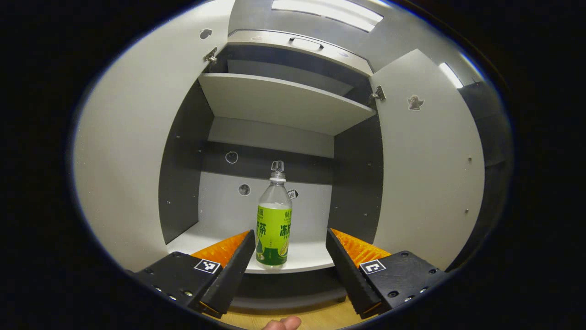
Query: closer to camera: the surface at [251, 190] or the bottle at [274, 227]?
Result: bottle at [274, 227]
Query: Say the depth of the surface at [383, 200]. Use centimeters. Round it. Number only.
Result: 29
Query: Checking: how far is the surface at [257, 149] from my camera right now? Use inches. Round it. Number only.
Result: 19
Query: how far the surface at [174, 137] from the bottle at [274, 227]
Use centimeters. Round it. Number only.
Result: 26
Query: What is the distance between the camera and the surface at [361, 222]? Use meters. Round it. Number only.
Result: 0.35
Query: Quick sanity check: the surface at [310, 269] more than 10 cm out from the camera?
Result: Yes
